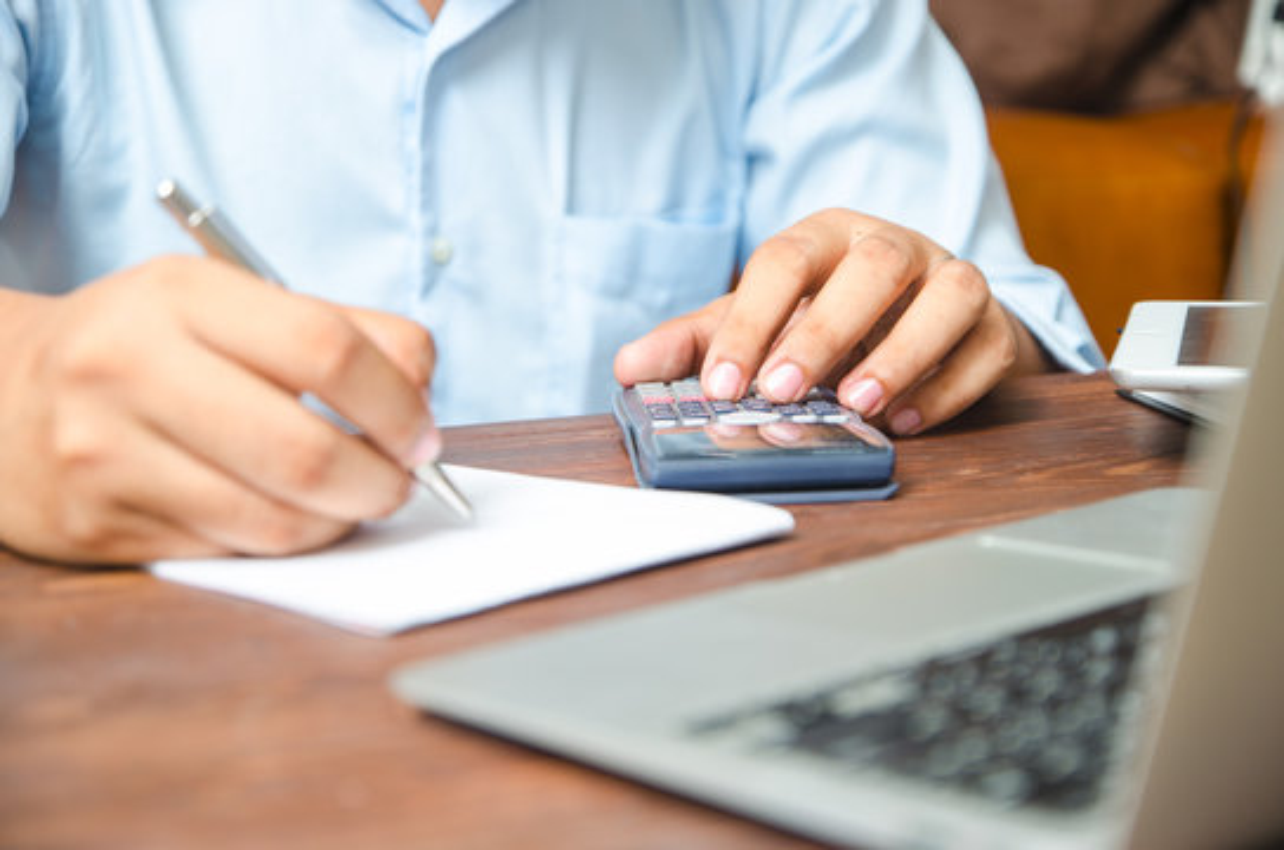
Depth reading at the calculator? 62.6 cm
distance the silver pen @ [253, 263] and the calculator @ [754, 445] 16.8 cm
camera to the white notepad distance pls 55.3 cm
